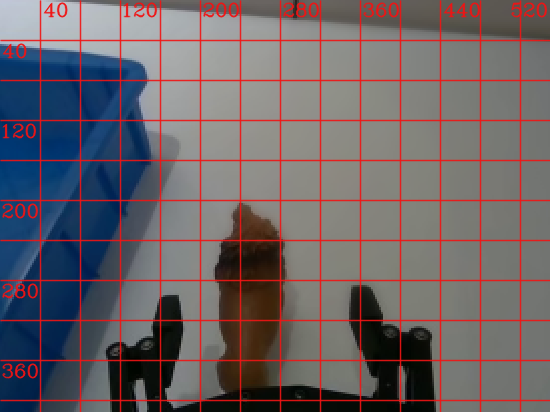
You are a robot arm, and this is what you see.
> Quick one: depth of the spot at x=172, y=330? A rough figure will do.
16 centimeters
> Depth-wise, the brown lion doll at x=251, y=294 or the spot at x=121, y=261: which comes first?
the brown lion doll at x=251, y=294
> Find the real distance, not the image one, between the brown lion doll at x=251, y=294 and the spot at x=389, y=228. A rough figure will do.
13 centimeters
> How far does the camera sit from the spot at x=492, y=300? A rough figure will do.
24 centimeters
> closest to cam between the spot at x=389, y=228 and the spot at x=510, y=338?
the spot at x=510, y=338
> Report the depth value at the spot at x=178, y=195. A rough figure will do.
28 centimeters
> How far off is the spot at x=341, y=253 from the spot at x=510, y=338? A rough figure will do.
10 centimeters
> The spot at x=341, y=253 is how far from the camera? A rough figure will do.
26 centimeters
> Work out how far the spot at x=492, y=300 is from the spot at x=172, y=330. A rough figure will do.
19 centimeters
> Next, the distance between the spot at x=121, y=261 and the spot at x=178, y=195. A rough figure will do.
6 centimeters
